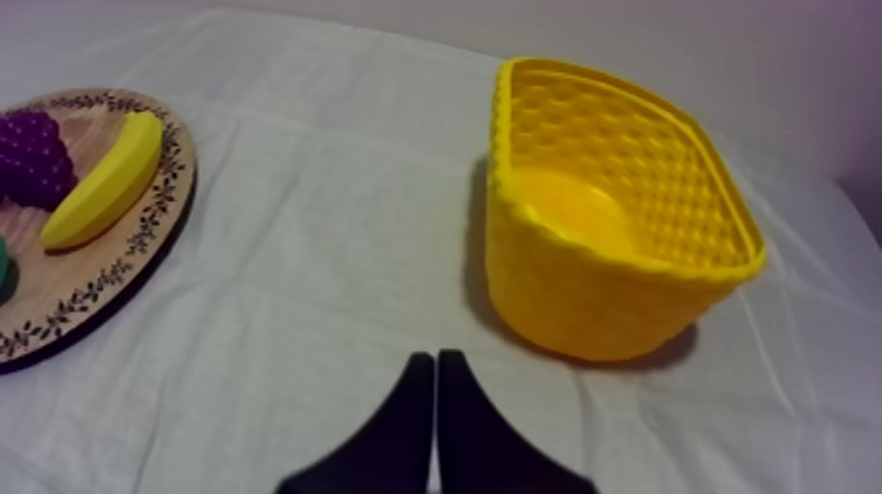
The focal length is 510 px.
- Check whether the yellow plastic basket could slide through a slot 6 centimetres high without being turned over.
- Nope
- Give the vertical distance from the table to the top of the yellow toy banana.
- It reaches 4.1 centimetres.
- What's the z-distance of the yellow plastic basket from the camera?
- Close to 41.4 centimetres.
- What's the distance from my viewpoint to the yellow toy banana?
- Approximately 28.6 centimetres.
